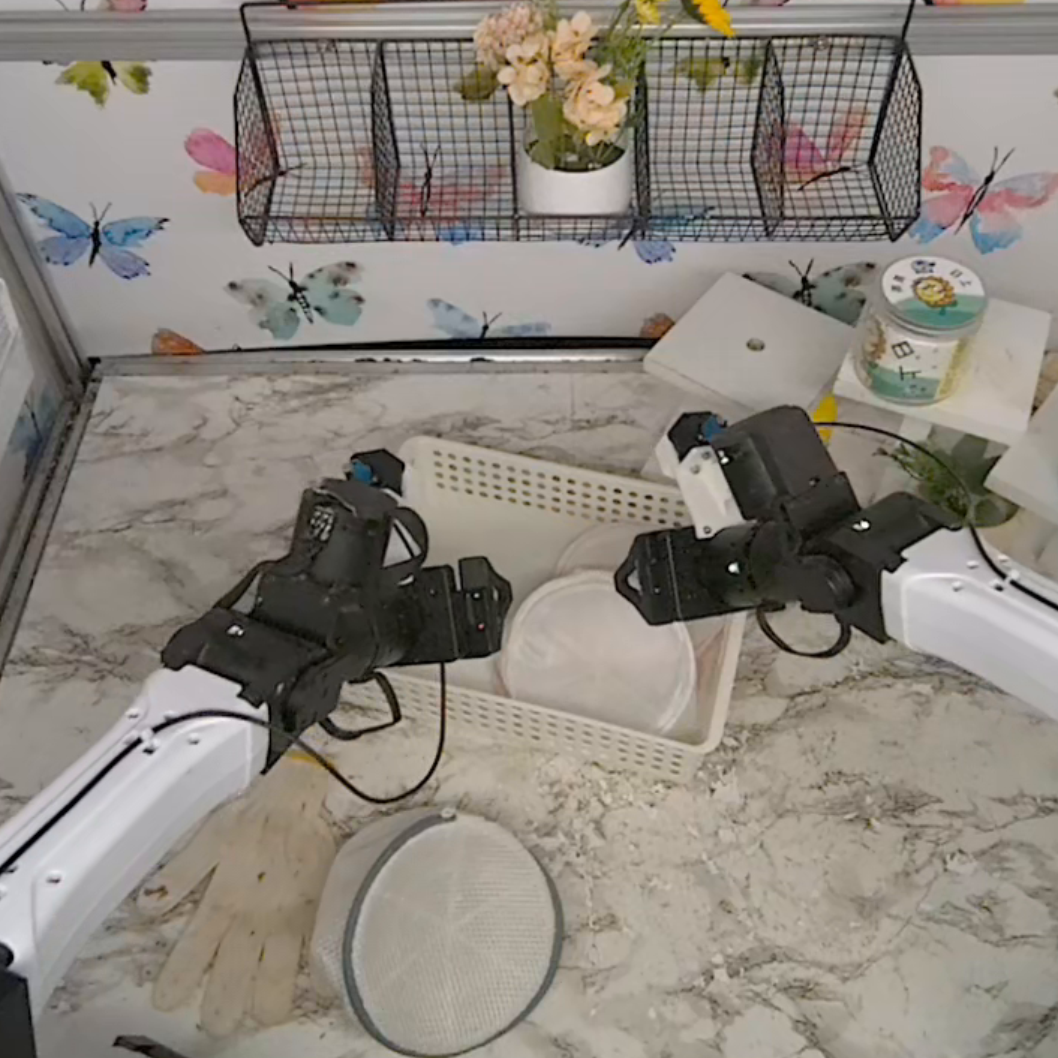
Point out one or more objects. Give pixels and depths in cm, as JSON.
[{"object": "white mesh laundry bag", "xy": [454, 934], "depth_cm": 80.8}, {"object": "green lidded glass jar", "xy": [916, 340], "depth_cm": 84.1}, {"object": "white pot with flowers", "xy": [574, 75], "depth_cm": 82.4}]
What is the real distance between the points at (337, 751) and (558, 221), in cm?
48.0
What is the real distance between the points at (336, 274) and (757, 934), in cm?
76.4
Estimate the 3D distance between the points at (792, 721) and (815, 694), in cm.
3.6
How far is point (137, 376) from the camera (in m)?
1.249
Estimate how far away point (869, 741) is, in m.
0.962
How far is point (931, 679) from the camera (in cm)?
99.5
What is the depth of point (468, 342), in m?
1.273
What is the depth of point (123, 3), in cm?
96.1
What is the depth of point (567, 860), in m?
0.898
